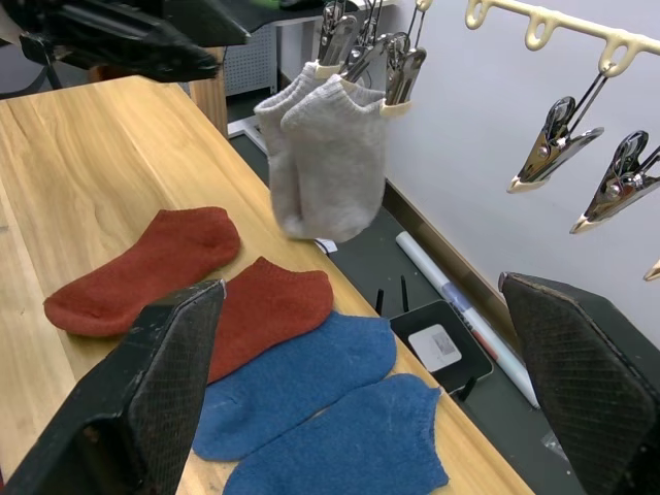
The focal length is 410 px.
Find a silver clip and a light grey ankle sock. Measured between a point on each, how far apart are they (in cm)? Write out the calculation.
Silver clip: at (555, 146), depth ≈ 18.5 cm
Light grey ankle sock: at (335, 128), depth ≈ 28.6 cm
Difference across the image ≈ 10.8 cm
Depth difference = 28.6 − 18.5 = 10.1 cm
Total distance = √(difference across the image² + depth difference²) = √(10.8² + 10.1²) = 14.8 cm
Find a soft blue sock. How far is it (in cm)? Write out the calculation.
Pixel: (305, 373)
Opposite edges: (270, 349), (308, 417)
Size in pixels = √((308 − 270)² + (417 − 349)²) = 78 px
Physical size ≈ 6.1 cm
Depth = focal length × physical size / size in pixels = 410 × 6.1 / 78 = 32.1 cm
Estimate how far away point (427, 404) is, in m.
0.307
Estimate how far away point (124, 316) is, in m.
0.323
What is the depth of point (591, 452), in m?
0.069
